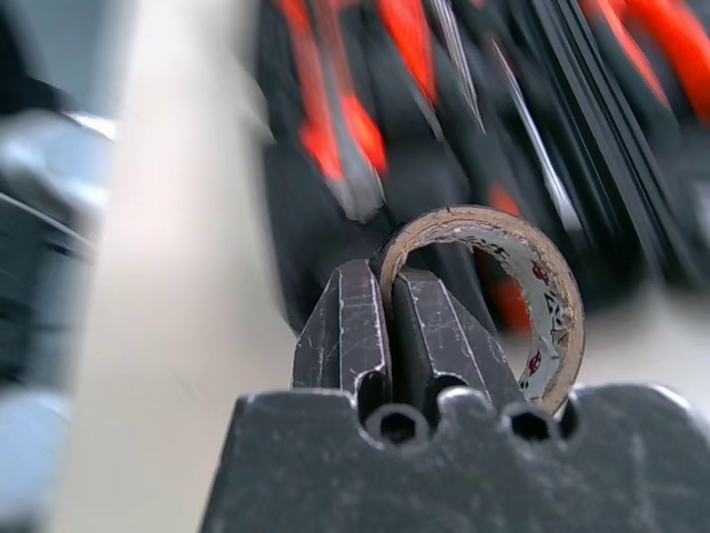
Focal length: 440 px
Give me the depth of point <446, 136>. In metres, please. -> About 0.194 metres.
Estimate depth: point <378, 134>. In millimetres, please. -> About 195 millimetres.
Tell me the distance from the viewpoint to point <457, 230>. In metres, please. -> About 0.101 metres.
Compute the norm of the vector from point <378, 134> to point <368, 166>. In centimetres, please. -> About 1.9 centimetres.
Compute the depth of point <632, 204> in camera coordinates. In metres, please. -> About 0.173 metres.
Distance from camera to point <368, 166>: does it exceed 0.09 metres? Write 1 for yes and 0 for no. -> 1
